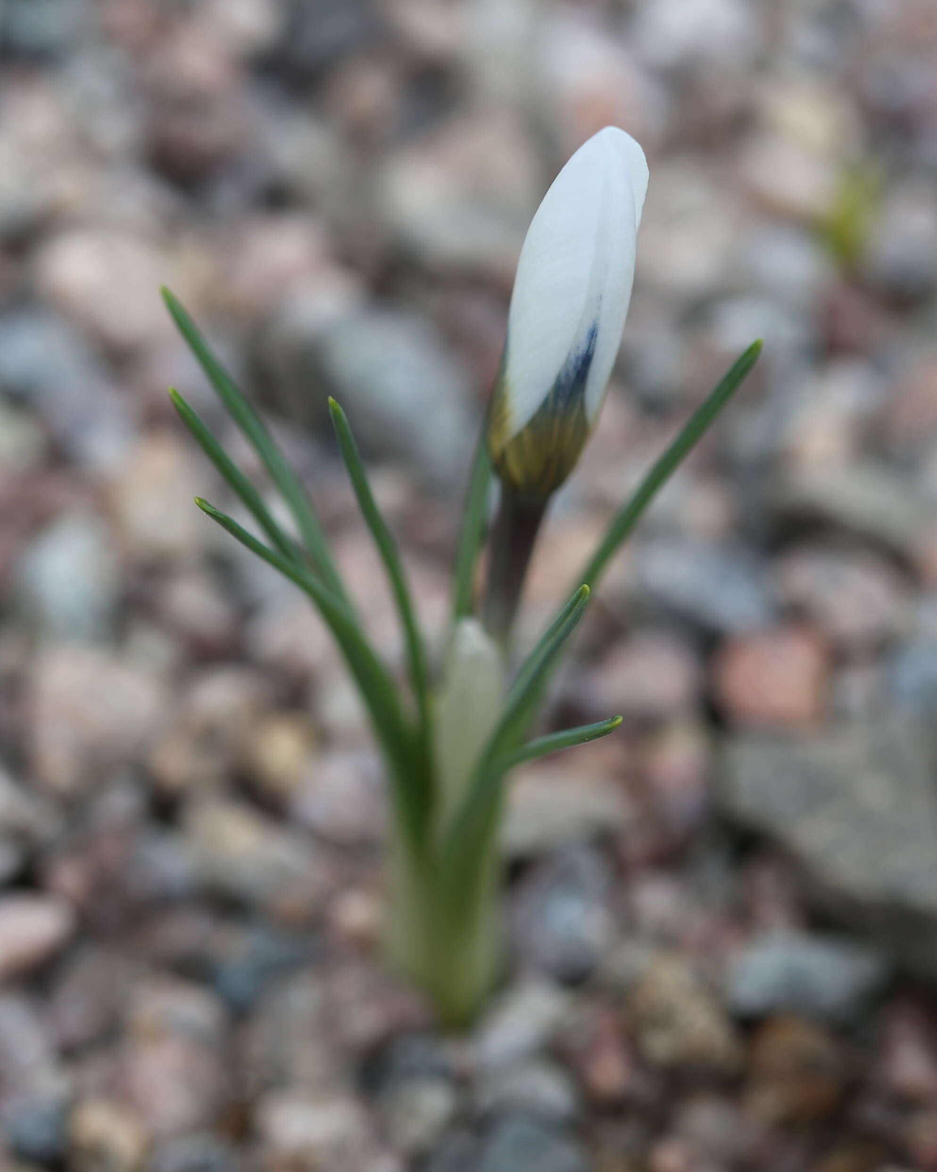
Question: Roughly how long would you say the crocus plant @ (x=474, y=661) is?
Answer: 74mm.

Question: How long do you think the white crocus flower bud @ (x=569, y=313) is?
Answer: 29mm.

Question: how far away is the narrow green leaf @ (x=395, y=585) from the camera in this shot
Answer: 171mm.

